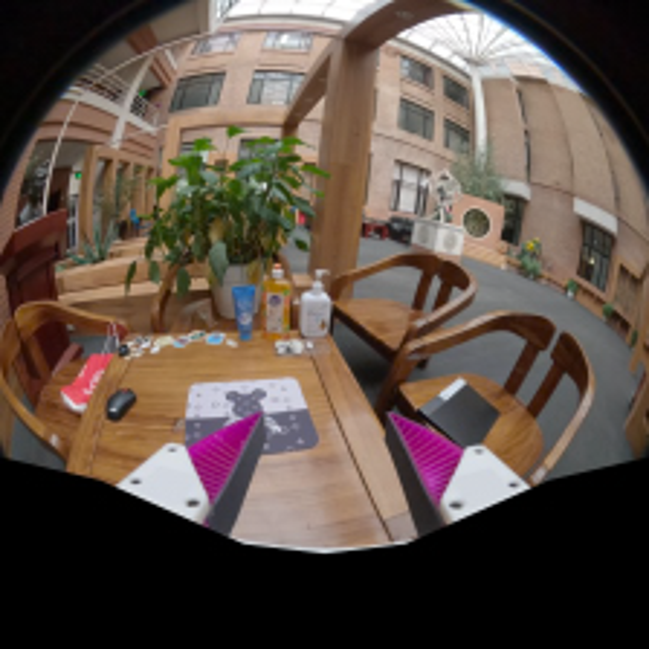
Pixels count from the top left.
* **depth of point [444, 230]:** 494.5 cm
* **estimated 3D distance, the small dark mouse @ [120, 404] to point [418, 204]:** 830.0 cm
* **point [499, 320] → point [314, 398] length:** 81.7 cm
